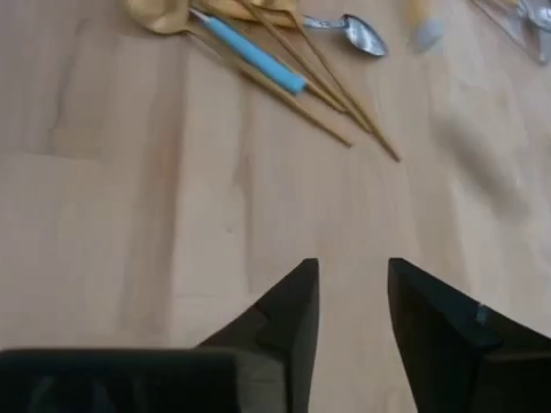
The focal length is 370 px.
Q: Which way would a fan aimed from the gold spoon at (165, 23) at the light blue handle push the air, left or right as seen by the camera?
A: right
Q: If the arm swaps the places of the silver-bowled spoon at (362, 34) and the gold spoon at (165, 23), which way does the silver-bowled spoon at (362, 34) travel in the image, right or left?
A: left
